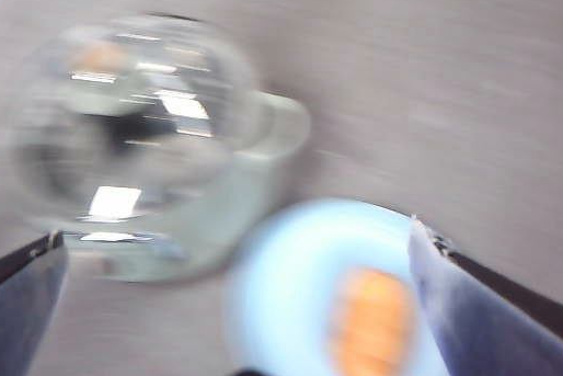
fingertips to the steamer near 136,140 along approach axis: 15.8 inches.
the steamer near 136,140 left/right from fingers: 4.6 inches left.
